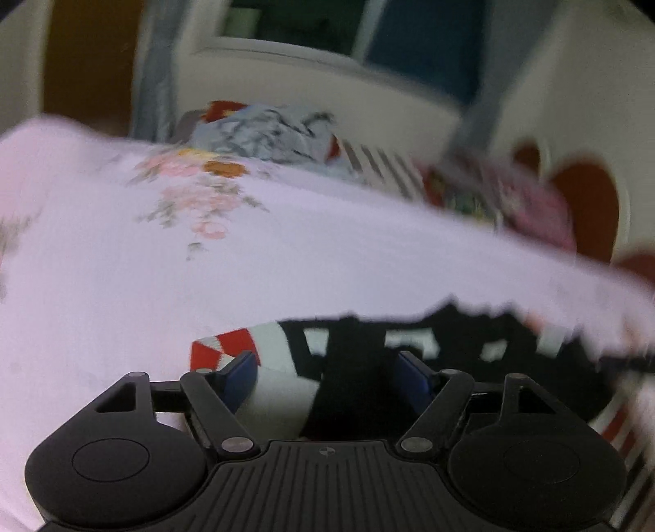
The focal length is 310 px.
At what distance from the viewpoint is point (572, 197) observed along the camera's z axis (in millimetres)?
1141

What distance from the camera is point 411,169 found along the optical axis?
1.52 metres

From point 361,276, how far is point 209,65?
63.64 inches

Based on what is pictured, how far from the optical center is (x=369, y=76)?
54.19 inches

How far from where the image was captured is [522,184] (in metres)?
0.93

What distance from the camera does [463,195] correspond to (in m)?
1.11

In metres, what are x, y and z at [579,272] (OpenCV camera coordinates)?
(0.526, -0.023, 0.479)

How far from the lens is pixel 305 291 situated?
0.24 m

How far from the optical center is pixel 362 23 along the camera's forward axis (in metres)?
1.19

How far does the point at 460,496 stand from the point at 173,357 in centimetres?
17.0

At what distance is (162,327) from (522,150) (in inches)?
81.96

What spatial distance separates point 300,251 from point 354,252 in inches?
2.17

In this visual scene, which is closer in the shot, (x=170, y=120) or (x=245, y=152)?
(x=245, y=152)

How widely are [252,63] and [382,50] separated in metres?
0.71

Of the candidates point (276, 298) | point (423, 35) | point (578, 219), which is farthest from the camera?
point (423, 35)

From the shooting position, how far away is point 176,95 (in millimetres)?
1286

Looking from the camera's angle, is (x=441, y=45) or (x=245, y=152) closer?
(x=245, y=152)

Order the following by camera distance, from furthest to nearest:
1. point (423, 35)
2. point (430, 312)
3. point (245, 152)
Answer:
1. point (423, 35)
2. point (245, 152)
3. point (430, 312)

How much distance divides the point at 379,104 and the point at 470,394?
1737mm

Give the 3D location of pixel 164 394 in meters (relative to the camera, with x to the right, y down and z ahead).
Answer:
(-0.054, 0.037, 0.087)

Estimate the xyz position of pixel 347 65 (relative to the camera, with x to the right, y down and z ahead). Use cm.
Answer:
(10.7, -117.1, 133.2)

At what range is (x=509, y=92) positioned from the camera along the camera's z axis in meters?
1.33
